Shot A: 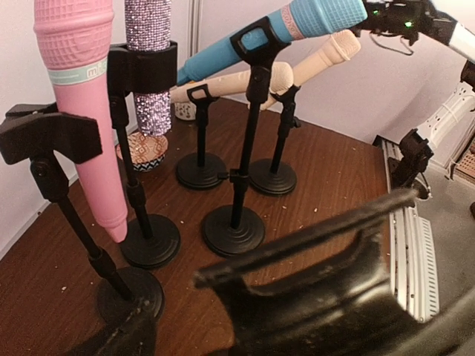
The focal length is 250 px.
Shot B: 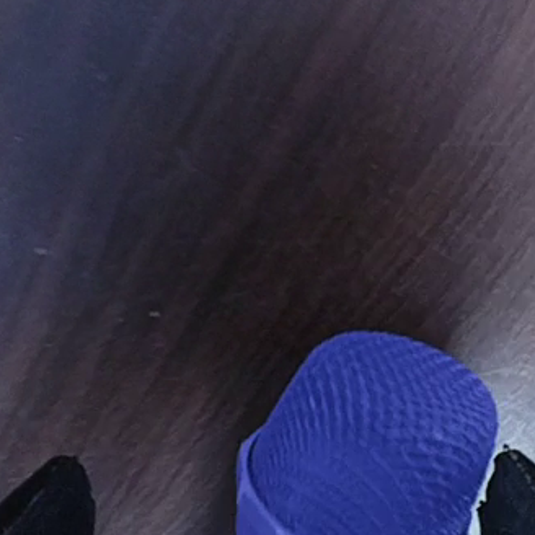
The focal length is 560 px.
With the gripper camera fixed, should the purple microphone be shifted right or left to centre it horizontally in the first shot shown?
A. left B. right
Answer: B.
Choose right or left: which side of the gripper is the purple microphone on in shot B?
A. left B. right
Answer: B.
